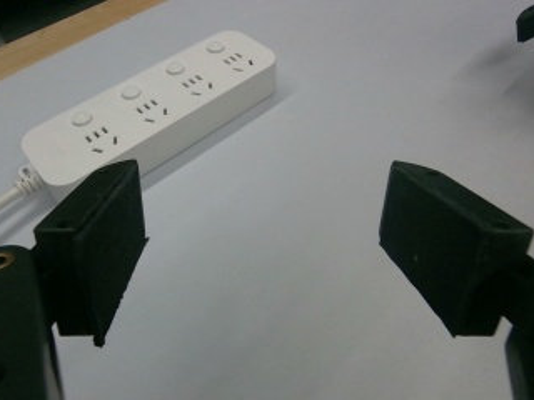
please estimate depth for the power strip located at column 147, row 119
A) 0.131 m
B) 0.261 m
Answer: B) 0.261 m
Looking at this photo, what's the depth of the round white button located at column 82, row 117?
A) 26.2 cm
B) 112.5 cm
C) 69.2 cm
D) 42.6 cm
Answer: A) 26.2 cm
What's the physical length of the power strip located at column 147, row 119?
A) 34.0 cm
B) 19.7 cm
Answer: B) 19.7 cm
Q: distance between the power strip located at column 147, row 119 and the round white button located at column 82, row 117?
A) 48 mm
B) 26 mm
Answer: A) 48 mm
